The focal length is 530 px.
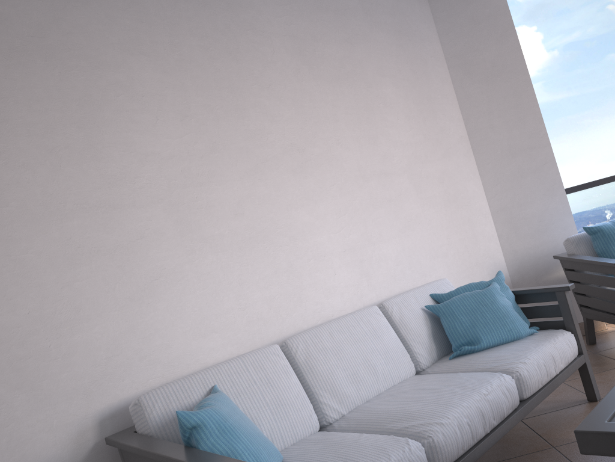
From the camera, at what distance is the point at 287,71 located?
2.93 m

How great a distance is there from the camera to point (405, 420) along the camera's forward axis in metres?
1.95

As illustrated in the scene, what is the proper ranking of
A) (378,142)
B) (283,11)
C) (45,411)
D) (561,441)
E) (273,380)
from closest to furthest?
(45,411), (273,380), (561,441), (283,11), (378,142)

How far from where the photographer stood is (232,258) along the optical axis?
241cm

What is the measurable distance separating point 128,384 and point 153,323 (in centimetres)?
24

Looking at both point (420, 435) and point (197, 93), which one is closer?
point (420, 435)

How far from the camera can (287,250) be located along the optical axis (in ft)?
8.65

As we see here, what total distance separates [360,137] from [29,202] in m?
1.92

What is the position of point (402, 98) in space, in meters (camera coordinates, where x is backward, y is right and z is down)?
(-3.62, 0.64, -0.90)

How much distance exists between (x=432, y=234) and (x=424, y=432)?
183cm

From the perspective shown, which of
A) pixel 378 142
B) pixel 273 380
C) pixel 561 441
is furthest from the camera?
pixel 378 142

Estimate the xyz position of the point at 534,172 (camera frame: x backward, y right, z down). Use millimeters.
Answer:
(-4073, 1734, -448)

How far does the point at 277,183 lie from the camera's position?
8.83ft

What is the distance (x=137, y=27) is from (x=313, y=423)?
1.85 m

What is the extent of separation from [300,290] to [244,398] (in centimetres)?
75

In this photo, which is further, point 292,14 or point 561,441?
point 292,14

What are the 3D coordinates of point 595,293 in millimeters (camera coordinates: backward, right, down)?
(-3411, 1844, 402)

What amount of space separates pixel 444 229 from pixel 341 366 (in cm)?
161

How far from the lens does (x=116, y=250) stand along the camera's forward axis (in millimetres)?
2059

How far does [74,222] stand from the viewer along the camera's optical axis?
198cm

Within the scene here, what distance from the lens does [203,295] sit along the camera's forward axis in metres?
2.27

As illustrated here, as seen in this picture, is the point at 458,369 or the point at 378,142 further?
the point at 378,142

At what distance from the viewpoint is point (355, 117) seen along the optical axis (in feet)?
10.6
